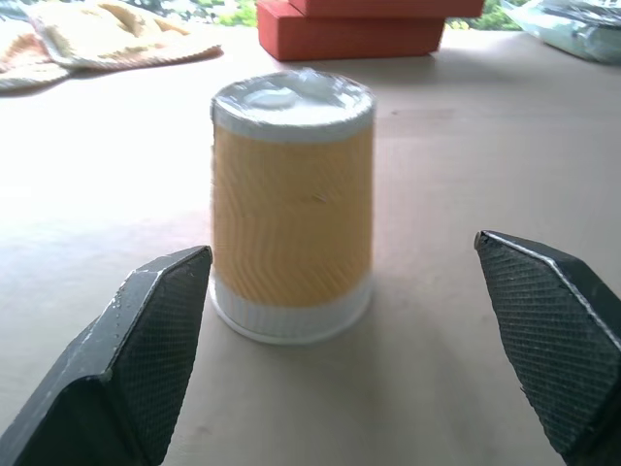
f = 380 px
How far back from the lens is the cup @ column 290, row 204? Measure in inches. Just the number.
4.8

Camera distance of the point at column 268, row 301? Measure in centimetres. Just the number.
13.9

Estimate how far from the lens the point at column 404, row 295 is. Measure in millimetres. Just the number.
175

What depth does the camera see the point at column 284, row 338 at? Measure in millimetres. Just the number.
147

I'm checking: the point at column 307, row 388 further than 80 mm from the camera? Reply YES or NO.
YES

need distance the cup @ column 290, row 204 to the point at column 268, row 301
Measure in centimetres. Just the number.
3.8

